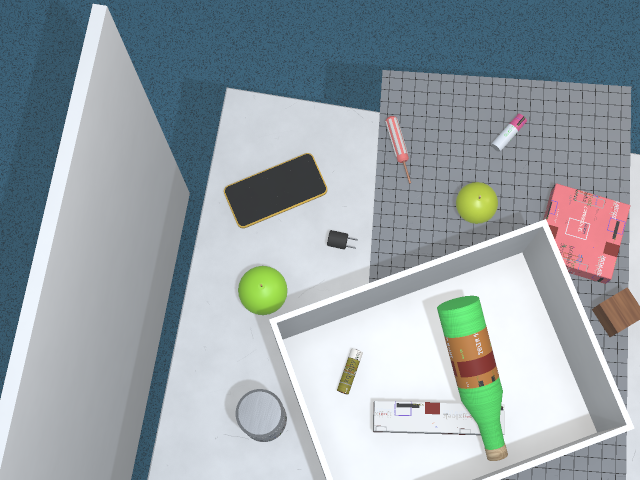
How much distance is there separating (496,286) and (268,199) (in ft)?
1.203

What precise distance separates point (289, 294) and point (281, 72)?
0.999 meters

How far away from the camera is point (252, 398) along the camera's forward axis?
1.550 metres

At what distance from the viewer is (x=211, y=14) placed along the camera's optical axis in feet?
8.608

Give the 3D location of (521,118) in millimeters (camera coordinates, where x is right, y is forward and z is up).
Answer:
(308, 1745, 186)

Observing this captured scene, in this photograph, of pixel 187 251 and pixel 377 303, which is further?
pixel 187 251

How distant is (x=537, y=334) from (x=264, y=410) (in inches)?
16.93

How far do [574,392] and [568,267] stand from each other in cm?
18.3

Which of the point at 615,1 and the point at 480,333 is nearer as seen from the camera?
the point at 480,333

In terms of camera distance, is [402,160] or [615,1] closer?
[402,160]

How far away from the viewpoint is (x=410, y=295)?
1700mm

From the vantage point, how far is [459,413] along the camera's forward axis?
1.624 m

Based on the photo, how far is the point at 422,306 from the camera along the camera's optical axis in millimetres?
1696

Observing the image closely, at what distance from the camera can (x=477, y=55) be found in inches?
102.28

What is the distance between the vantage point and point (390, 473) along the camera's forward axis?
64.64 inches

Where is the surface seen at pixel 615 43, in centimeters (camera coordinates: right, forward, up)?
(67.4, 260.3, 44.8)

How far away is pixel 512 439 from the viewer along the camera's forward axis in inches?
65.03
